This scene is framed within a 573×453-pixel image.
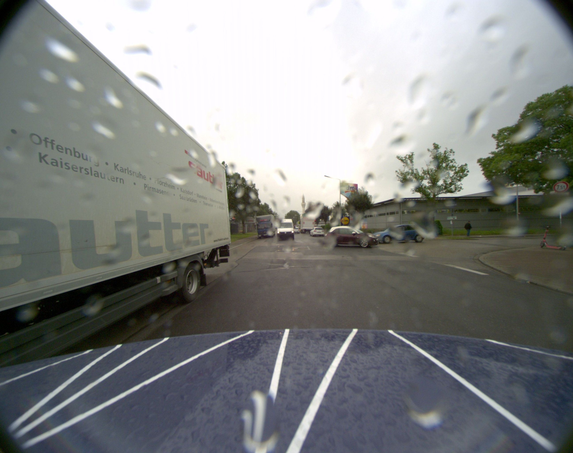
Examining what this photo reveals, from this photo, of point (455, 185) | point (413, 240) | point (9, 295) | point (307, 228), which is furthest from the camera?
point (307, 228)

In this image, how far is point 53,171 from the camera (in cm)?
187

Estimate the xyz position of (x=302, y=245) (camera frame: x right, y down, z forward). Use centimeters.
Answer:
(130, 144, 1721)

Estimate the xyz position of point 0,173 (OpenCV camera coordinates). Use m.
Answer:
(-2.18, -0.42, 1.53)

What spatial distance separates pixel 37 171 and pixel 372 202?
29792 mm

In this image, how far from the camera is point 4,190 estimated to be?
60.7 inches

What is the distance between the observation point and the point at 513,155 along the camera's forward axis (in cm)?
1164

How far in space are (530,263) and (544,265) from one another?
53cm

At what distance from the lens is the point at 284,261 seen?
9.98 meters

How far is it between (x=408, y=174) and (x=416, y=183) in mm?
1323

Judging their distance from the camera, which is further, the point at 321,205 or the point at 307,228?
the point at 321,205

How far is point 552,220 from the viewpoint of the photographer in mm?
28454

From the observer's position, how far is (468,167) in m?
18.8

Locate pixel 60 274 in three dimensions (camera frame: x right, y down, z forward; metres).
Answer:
(-2.12, 0.43, 1.87)

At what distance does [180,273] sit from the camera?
3907 mm

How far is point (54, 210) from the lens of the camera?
1.87 metres

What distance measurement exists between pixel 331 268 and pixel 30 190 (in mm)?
7718

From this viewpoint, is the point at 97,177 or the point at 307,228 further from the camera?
the point at 307,228

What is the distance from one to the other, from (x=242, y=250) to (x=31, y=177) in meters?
13.5

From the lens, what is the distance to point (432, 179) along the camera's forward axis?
1914cm

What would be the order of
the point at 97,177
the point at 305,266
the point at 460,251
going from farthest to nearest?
the point at 460,251, the point at 305,266, the point at 97,177

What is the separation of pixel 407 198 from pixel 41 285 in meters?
31.2

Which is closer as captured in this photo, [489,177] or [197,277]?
[197,277]
